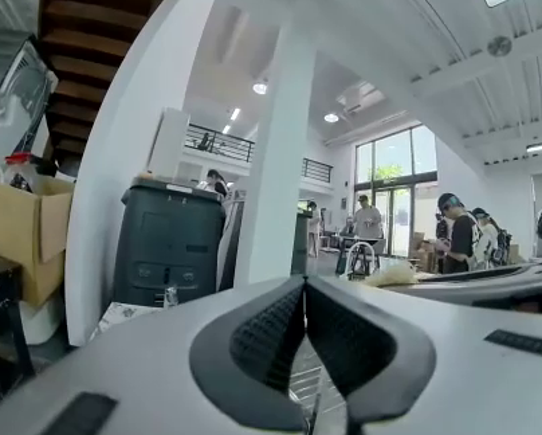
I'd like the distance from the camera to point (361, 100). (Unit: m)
4.443m.
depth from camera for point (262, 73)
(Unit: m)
3.889m.
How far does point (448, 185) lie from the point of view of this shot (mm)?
3836mm.
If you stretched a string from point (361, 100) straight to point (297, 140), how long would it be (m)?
4.932m.
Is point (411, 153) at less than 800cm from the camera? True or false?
True.
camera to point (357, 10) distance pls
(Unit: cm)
97.5cm.
